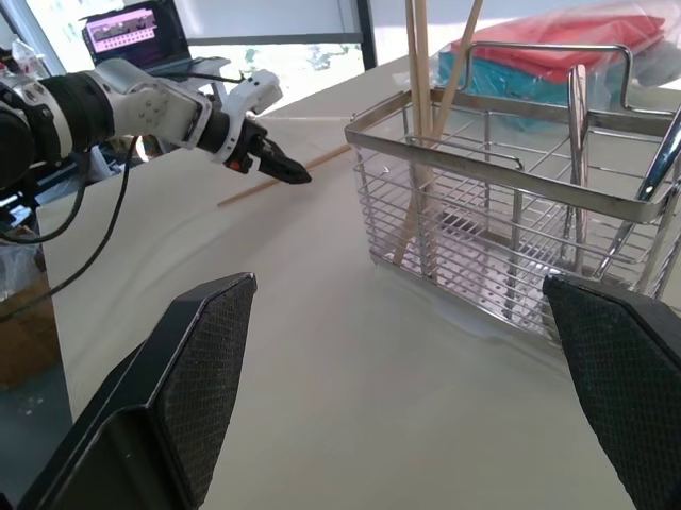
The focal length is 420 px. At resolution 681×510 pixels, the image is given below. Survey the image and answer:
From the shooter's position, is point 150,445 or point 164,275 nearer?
point 150,445

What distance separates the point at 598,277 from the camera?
0.743ft

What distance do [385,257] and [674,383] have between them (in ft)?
1.060

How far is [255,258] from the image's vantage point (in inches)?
17.17

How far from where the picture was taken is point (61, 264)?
49.7 centimetres

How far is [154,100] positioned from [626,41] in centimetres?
58.0

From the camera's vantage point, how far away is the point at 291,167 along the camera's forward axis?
0.507 meters

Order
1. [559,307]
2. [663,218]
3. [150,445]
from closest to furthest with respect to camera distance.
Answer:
[150,445], [559,307], [663,218]

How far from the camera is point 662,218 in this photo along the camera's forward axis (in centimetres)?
19.0

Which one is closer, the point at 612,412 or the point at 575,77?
the point at 612,412

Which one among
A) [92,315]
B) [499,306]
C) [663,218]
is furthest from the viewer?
[92,315]

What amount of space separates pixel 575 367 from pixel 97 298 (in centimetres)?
46.2

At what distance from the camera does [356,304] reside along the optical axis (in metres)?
0.362

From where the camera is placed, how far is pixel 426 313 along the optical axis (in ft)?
1.110

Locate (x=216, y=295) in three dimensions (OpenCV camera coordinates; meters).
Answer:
(-0.023, 0.008, 0.081)

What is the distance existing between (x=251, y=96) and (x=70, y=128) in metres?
0.184

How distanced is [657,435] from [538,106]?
24.4cm

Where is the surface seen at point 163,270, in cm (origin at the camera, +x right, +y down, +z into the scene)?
(-18.7, 1.7, 45.3)

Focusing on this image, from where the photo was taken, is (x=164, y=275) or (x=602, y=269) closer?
(x=602, y=269)

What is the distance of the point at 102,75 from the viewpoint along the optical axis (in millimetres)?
373

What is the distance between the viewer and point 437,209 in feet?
1.022

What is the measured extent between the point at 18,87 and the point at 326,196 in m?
0.304

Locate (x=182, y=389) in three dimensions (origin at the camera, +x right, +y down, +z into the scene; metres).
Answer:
(-0.023, 0.020, 0.063)
